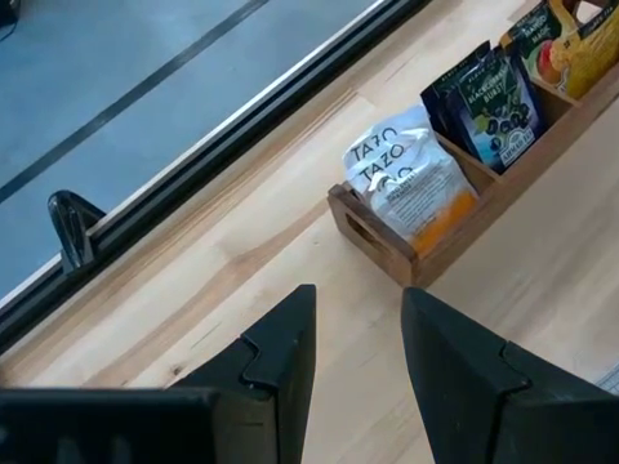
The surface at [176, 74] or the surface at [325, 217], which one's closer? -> surface at [325, 217]
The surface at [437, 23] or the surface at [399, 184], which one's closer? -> surface at [399, 184]
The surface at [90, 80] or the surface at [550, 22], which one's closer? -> surface at [550, 22]
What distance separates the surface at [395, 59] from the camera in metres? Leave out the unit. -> 0.381
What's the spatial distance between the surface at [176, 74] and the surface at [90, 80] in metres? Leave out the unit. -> 0.412
